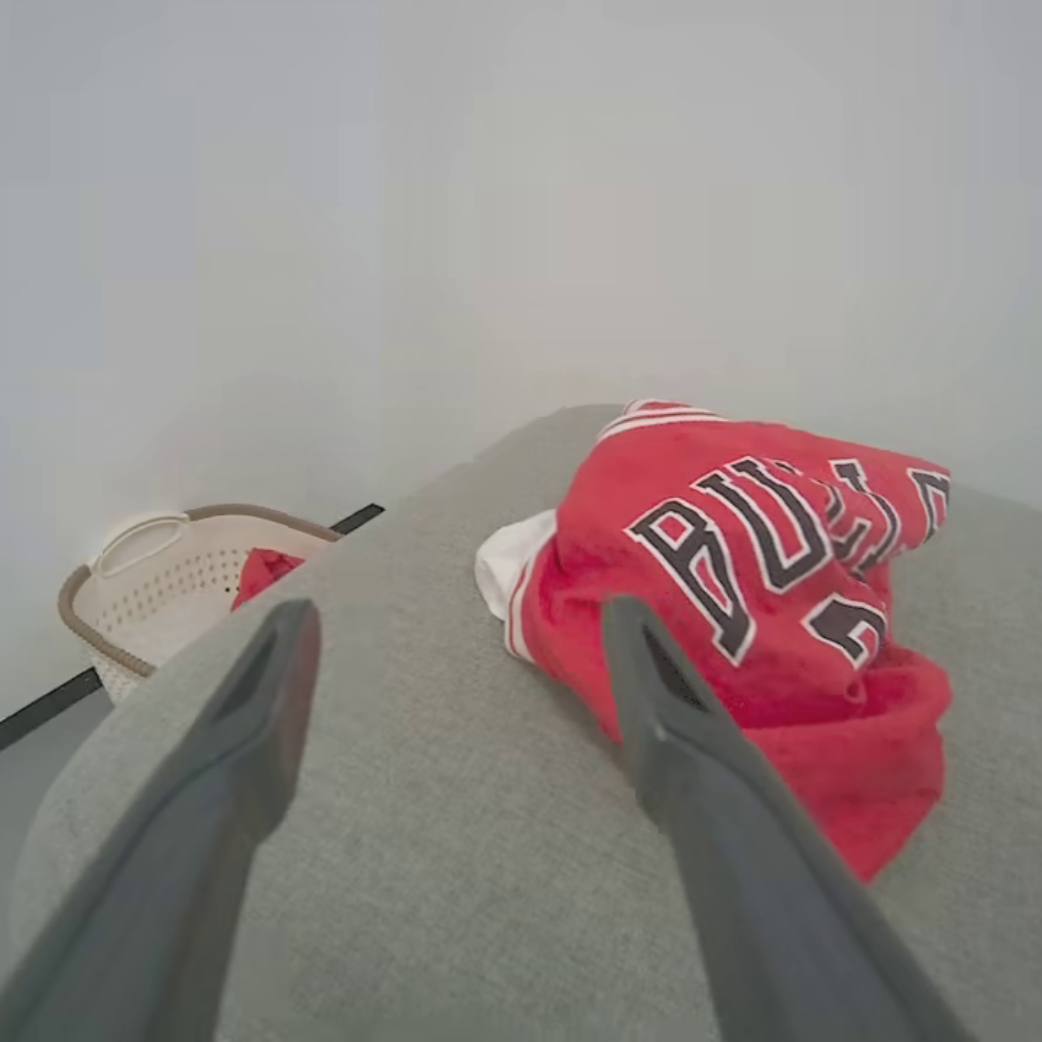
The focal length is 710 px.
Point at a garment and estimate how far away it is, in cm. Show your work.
Location: (727, 518)
Edge pixels: (571, 487), (948, 699)
Span in pixels = √((948 − 571)² + (699 − 487)²) = 433 px
Physical span ≈ 14.6 cm
Distance = focal length × physical span ÷ span in pixels = 710 × 14.6 ÷ 433 = 23.9 cm
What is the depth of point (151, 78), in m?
0.584
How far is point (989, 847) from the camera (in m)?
0.221
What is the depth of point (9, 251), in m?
0.549
